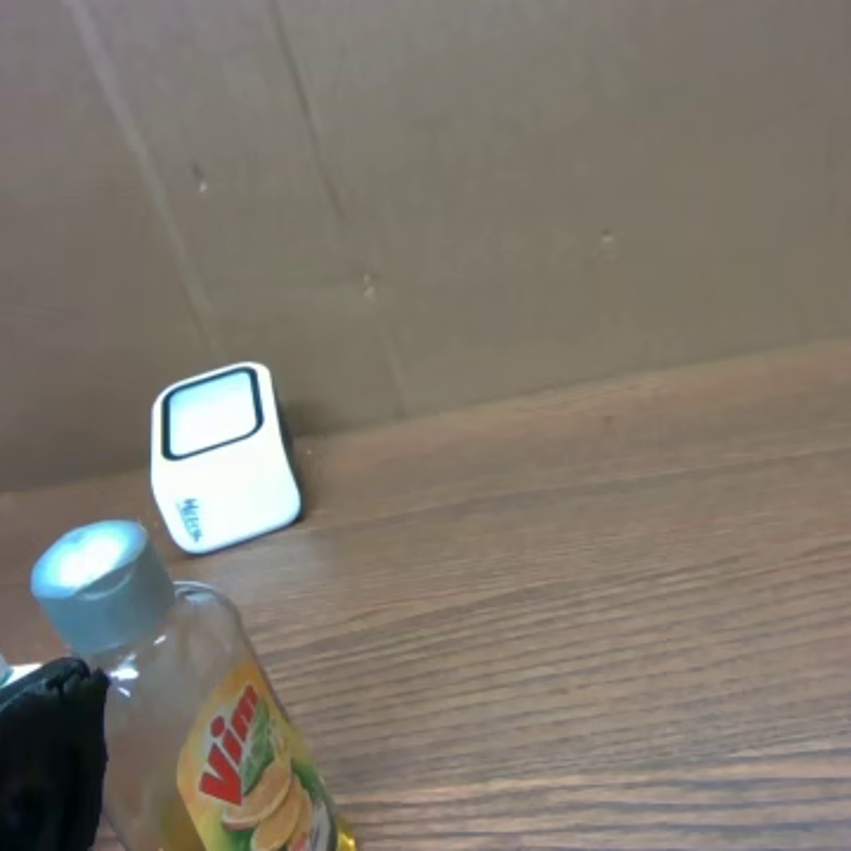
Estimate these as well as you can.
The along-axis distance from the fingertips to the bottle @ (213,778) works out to nine centimetres.
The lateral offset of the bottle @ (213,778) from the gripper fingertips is nine centimetres left.
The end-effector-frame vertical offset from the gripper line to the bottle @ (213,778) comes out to eleven centimetres down.
